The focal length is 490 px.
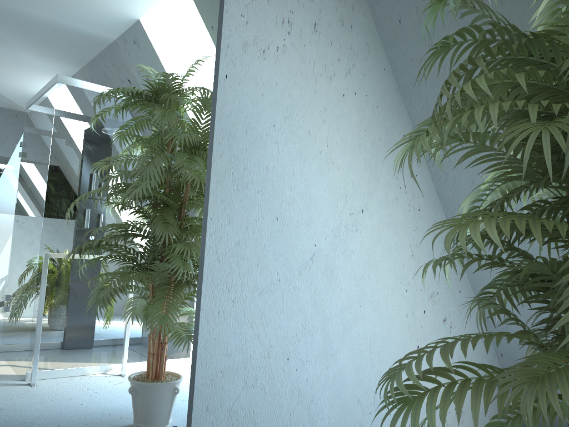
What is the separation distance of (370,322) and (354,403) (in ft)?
1.11

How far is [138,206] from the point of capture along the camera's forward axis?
149cm

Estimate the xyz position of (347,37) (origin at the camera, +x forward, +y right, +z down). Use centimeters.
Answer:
(206, 26, -74)

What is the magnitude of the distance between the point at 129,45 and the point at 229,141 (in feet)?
1.40

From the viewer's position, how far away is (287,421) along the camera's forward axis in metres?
1.81

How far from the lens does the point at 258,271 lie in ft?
5.73

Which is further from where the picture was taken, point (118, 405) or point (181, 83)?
point (181, 83)

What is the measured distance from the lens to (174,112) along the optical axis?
1576 mm

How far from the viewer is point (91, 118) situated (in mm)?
1414

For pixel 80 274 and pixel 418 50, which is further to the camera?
pixel 418 50

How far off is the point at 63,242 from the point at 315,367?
3.43 feet

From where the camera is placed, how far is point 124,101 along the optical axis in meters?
1.48

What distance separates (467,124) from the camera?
977 mm

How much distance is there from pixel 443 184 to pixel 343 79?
75 centimetres

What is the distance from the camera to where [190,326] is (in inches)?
62.7

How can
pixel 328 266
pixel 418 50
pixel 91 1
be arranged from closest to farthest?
pixel 91 1
pixel 328 266
pixel 418 50

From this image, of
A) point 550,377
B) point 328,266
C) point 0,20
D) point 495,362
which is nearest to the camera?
point 550,377

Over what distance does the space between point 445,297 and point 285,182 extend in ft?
3.76

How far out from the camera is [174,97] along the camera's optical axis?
1578mm

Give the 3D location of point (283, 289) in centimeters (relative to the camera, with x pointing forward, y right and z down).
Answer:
(182, 0, 28)

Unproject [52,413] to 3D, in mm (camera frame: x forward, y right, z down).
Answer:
(1328, -625, 539)

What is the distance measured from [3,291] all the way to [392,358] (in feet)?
5.18
